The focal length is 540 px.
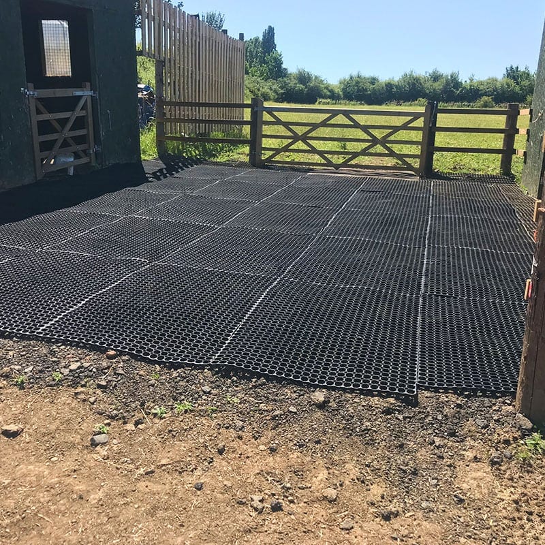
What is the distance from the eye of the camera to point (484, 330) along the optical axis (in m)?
3.80

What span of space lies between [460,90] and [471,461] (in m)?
68.0

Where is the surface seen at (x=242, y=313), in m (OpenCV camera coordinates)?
(-0.22, 0.30, 3.99)

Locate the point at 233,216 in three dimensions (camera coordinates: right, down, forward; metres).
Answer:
(-0.50, -0.71, 6.98)

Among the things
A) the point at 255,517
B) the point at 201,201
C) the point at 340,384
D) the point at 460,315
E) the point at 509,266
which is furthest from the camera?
the point at 201,201

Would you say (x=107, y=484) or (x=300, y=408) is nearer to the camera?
(x=107, y=484)

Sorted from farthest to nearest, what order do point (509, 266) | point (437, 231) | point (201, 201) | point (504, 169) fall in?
point (504, 169) → point (201, 201) → point (437, 231) → point (509, 266)

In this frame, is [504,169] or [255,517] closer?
[255,517]

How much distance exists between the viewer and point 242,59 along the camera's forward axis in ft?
59.4

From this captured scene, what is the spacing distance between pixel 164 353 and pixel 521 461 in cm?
205

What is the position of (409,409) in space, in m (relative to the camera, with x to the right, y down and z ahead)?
(0.73, 0.73, 2.90)

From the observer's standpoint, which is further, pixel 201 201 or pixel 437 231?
pixel 201 201

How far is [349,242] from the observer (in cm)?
601

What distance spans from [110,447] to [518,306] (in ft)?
10.4

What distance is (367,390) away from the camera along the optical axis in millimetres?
3049

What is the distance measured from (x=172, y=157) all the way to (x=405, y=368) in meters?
10.1

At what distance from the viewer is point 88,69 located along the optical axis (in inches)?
435

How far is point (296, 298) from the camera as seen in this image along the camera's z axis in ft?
14.2

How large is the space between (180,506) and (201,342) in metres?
1.42

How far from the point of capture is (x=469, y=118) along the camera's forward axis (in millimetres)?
38469

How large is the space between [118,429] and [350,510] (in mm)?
1205

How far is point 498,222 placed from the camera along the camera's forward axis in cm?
701

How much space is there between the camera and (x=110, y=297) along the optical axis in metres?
4.21
